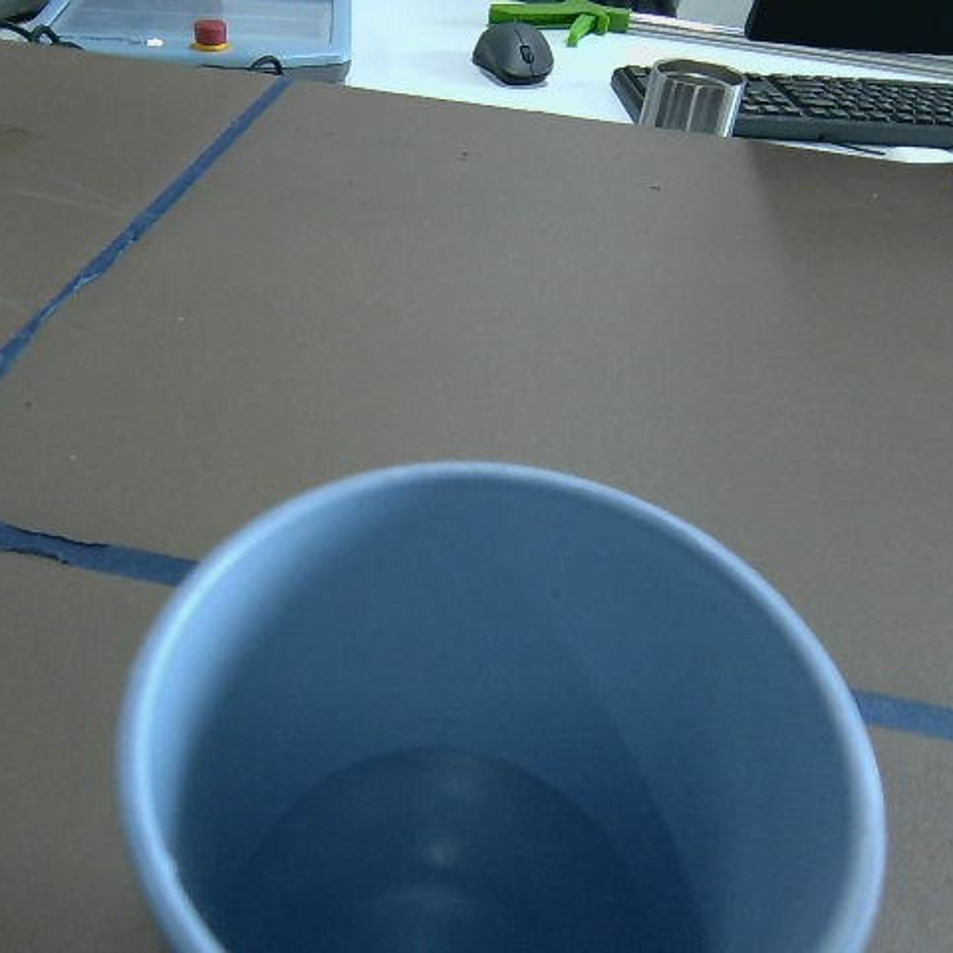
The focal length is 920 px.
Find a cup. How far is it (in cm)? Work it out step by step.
Position in the image: (695, 98)
Opposite edges: (648, 89), (740, 104)
Span in pixels = sqrt((740 - 648)^2 + (104 - 89)^2) = 93 px
Actual span ≈ 5.6 cm
Depth = focal length * actual span / span in pixels = 920 * 5.6 / 93 = 55.4 cm
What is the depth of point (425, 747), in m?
0.177
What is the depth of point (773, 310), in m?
0.385
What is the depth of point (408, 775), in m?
0.180
